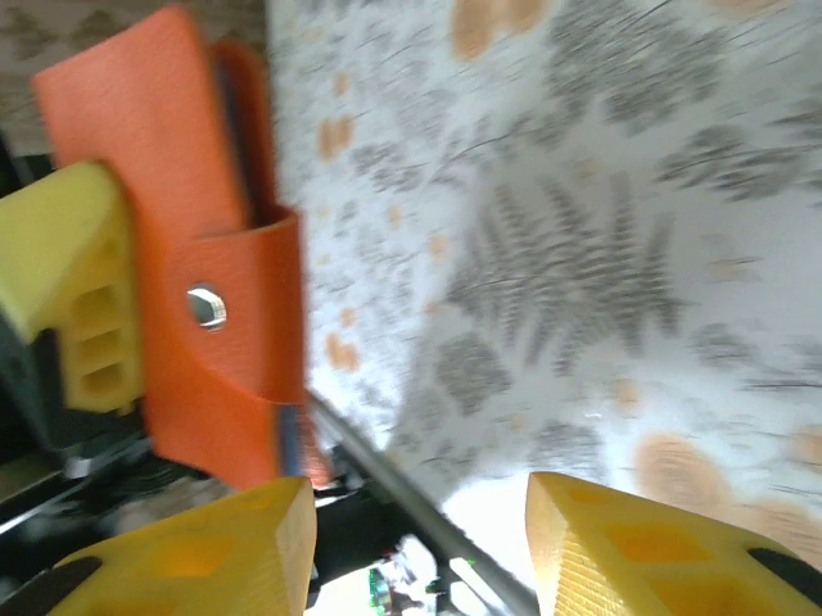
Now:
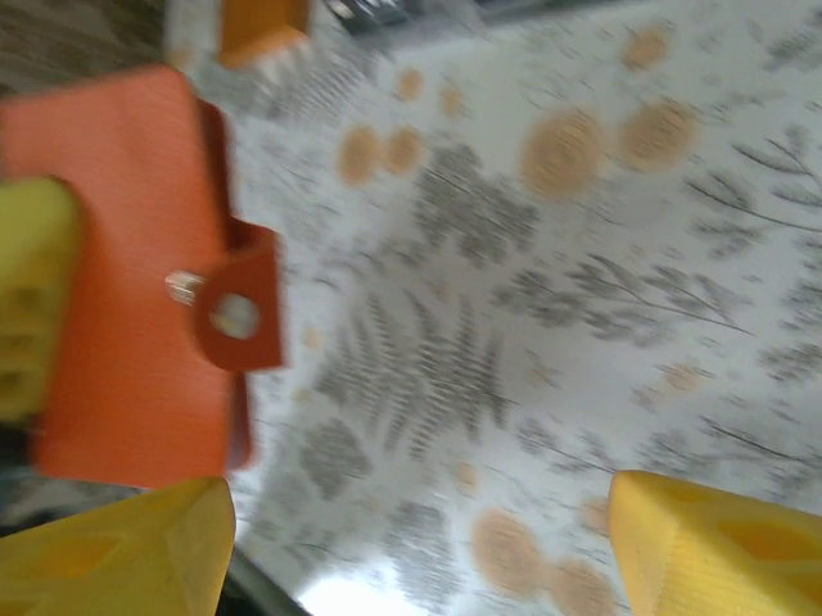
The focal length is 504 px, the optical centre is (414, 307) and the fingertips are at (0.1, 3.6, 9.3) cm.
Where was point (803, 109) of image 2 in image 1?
out of view
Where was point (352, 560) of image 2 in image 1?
[496, 477]
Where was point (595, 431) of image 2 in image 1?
[814, 338]
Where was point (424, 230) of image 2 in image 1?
[561, 96]
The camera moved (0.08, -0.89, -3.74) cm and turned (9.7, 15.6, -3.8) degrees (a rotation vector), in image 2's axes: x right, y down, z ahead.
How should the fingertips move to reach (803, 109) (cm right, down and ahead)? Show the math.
Same point in image 1: out of view, so can't triangulate
Depth by eye ≈ 17.0 cm
Right of the camera ≈ 13.3 cm
Down from the camera ≈ -6.8 cm
From the fingertips = (right, down, depth) − fingertips = (13.3, -6.8, 17.0) − (0.1, 3.6, 9.3) = (13.2, -10.4, 7.7) cm
Between the fingers? no
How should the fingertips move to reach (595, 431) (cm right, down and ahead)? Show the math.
Same point in image 1: (814, 338)
Lens distortion: small, but the shift is too small to rely on once the turn is undone
Depth by eye ≈ 21.8 cm
Right of the camera = (x − centre x) × depth ÷ focal length = (595 − 414) × 21.8 ÷ 504 = 7.8 cm
Down from the camera = (y − centre y) × depth ÷ focal length = (431 − 307) × 21.8 ÷ 504 = 5.4 cm
From the fingertips = (right, down, depth) − fingertips = (7.8, 5.4, 21.8) − (0.1, 3.6, 9.3) = (7.7, 1.8, 12.5) cm
Between the fingers? no
